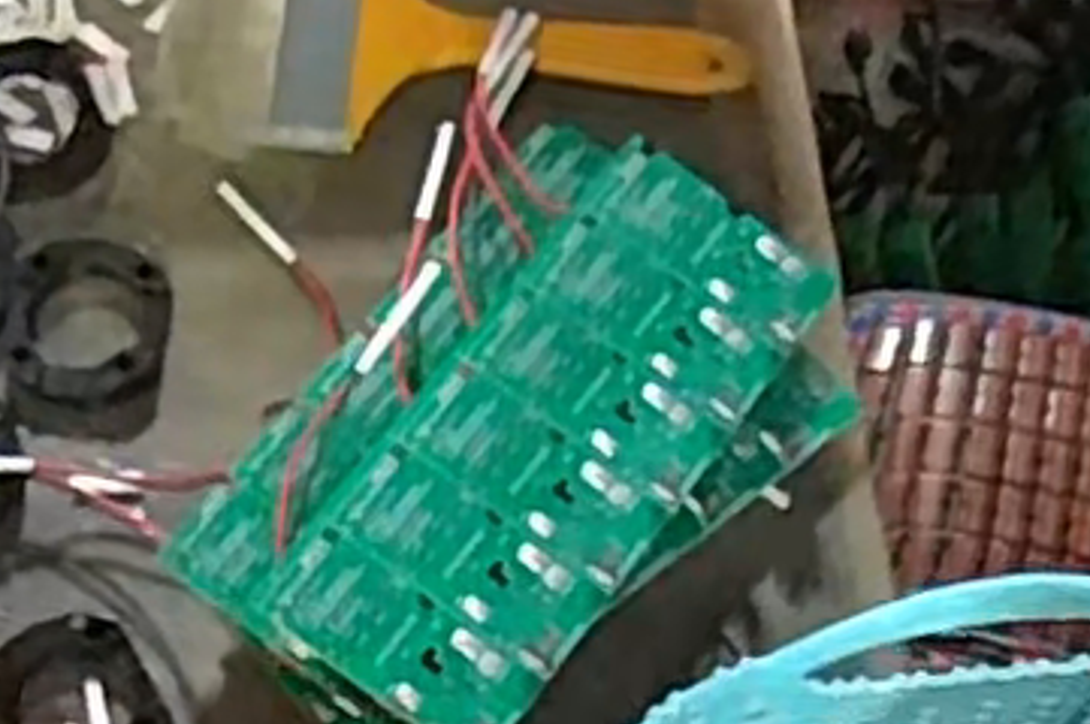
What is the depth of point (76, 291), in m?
0.574
